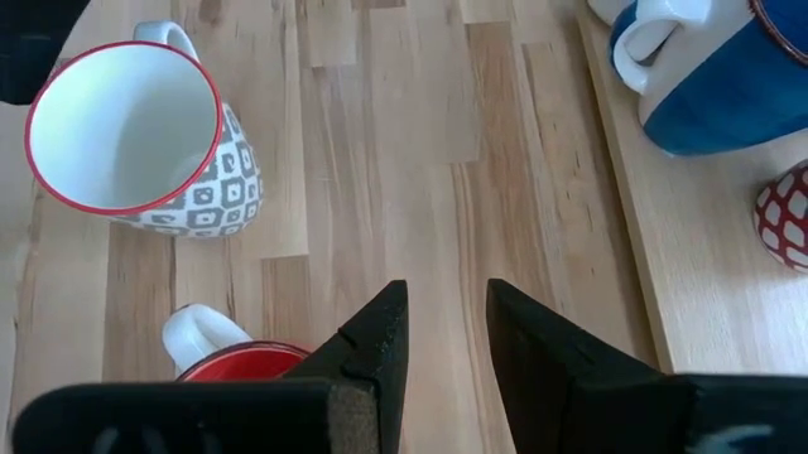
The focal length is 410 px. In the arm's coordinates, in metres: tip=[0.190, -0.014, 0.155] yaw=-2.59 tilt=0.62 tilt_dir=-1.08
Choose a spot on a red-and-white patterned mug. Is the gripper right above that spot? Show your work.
Red-and-white patterned mug: at (780, 206)
Where the gripper would land: (417, 322)
Offset right in the picture ≈ 0.203 m
Offset up in the picture ≈ 0.062 m
Picture right, in the arm's axes = (cos(yaw), sin(yaw)) = (cos(-2.59), sin(-2.59)) = (-0.852, -0.524)
Picture up, in the arm's axes = (-sin(yaw), cos(yaw)) = (0.524, -0.852)
Move = offset right · picture right + offset up · picture up = 0.203 · (-0.852, -0.524) + 0.062 · (0.524, -0.852) = (-0.140, -0.159) m
Target = tip + move = (0.190, -0.014) + (-0.140, -0.159) = (0.050, -0.173) m
Distance to move = √((-0.140)² + (-0.159)²) = 0.212 m
Lined up (within 0.02 m)? 0.212 ≥ 0.02, so no
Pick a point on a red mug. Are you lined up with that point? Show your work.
Red mug: at (215, 352)
Where the gripper would land: (417, 322)
Offset right in the picture ≈ -0.086 m
Offset up in the picture ≈ -0.016 m
Picture right, in the arm's axes = (cos(yaw), sin(yaw)) = (cos(-2.59), sin(-2.59)) = (-0.852, -0.524)
Picture up, in the arm's axes = (-sin(yaw), cos(yaw)) = (0.524, -0.852)
Move = offset right · picture right + offset up · picture up = -0.086 · (-0.852, -0.524) + (-0.016) · (0.524, -0.852) = (0.065, 0.059) m
Target = tip + move = (0.190, -0.014) + (0.065, 0.059) = (0.255, 0.045) m
Distance to move = √(0.065² + 0.059²) = 0.088 m
Lined up (within 0.02 m)? 0.088 ≥ 0.02, so no
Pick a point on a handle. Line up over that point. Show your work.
Handle: at (200, 332)
Where the gripper would land: (417, 322)
Offset right in the picture ≈ -0.102 m
Offset up in the picture ≈ -0.008 m
Picture right, in the arm's axes = (cos(yaw), sin(yaw)) = (cos(-2.59), sin(-2.59)) = (-0.852, -0.524)
Picture up, in the arm's axes = (-sin(yaw), cos(yaw)) = (0.524, -0.852)
Move = offset right · picture right + offset up · picture up = -0.102 · (-0.852, -0.524) + (-0.008) · (0.524, -0.852) = (0.083, 0.060) m
Target = tip + move = (0.190, -0.014) + (0.083, 0.060) = (0.273, 0.046) m
Distance to move = √(0.083² + 0.060²) = 0.102 m
Lined up to begin with (within 0.02 m)? 0.102 ≥ 0.02, so no
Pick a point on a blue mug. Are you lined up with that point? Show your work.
Blue mug: at (722, 83)
Where the gripper would land: (417, 322)
Offset right in the picture ≈ 0.137 m
Offset up in the picture ≈ 0.104 m
Picture right, in the arm's axes = (cos(yaw), sin(yaw)) = (cos(-2.59), sin(-2.59)) = (-0.852, -0.524)
Picture up, in the arm's axes = (-sin(yaw), cos(yaw)) = (0.524, -0.852)
Move = offset right · picture right + offset up · picture up = 0.137 · (-0.852, -0.524) + 0.104 · (0.524, -0.852) = (-0.062, -0.160) m
Target = tip + move = (0.190, -0.014) + (-0.062, -0.160) = (0.128, -0.174) m
Distance to move = √((-0.062)² + (-0.160)²) = 0.172 m
Lined up (within 0.02 m)? 0.172 ≥ 0.02, so no
